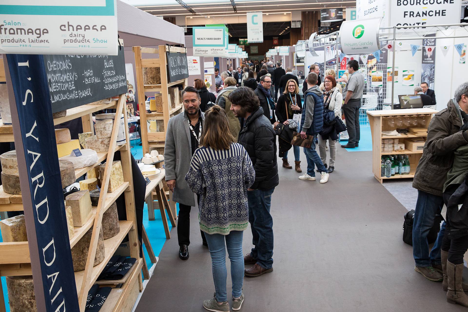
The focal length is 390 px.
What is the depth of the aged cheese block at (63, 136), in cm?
244.1
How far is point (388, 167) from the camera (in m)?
6.008
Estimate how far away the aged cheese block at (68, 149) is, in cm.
245.3
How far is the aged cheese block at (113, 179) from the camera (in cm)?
299.2
